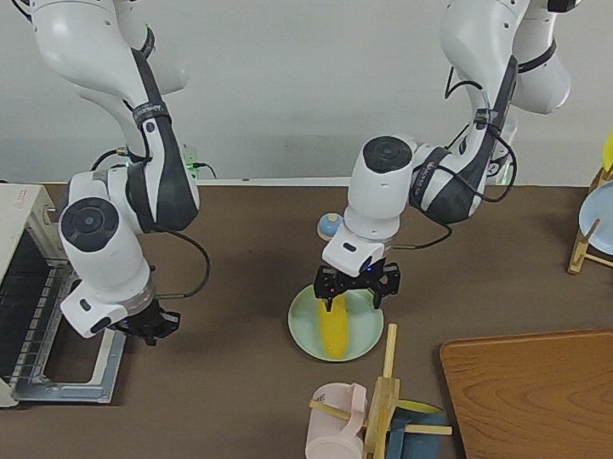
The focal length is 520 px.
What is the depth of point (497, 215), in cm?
119.8
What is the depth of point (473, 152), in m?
0.768
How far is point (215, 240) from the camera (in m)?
1.141
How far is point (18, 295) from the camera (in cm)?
102.6
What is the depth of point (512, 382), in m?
0.950
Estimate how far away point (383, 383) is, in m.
0.588
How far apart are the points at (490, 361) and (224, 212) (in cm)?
65.5
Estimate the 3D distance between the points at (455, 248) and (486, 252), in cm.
6.8
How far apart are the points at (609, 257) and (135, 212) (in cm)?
95.9
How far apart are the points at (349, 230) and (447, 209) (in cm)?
14.9
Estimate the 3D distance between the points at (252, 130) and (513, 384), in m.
1.308
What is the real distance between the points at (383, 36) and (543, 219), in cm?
79.9
